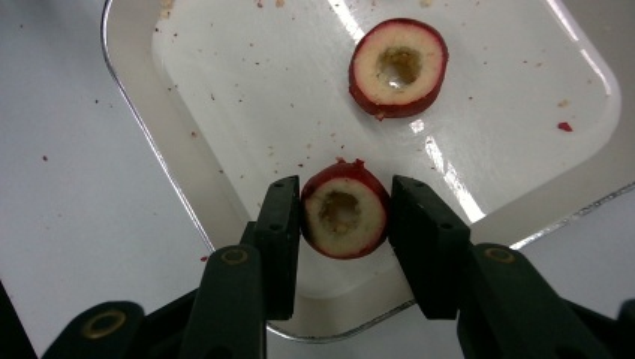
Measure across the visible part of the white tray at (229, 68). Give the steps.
Actual size ≈ 16.1 cm
Edges: (142, 123), (619, 121)
Apparent size = √((619 - 142)² + (123 - 121)²) = 477 px
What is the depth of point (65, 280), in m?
0.144
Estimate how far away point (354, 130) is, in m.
0.118
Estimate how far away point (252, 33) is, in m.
0.125
